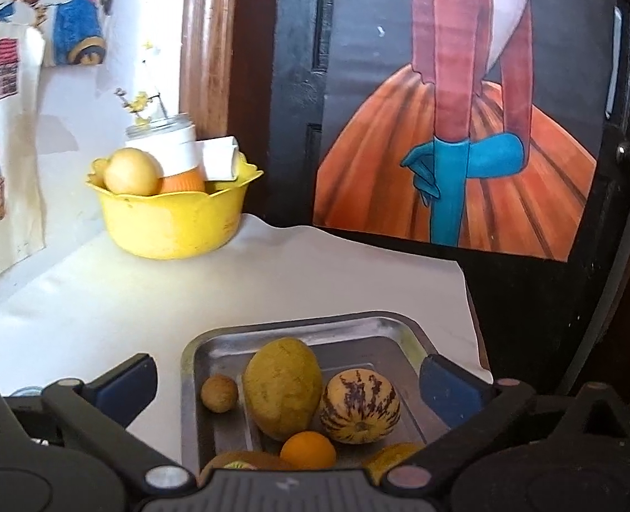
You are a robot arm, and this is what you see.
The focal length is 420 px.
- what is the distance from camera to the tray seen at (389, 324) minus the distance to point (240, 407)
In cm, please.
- 8.7 cm.
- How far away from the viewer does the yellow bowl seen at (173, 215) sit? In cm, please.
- 41.1 cm.
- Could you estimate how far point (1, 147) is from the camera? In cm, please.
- 31.0 cm.
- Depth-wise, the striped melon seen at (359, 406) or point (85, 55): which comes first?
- The striped melon seen at (359, 406).
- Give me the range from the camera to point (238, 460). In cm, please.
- 19.3 cm.
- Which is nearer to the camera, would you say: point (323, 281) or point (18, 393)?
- Point (18, 393).
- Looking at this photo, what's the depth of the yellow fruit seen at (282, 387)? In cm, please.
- 24.9 cm.
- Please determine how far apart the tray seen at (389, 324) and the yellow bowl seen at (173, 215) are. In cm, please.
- 24.3 cm.
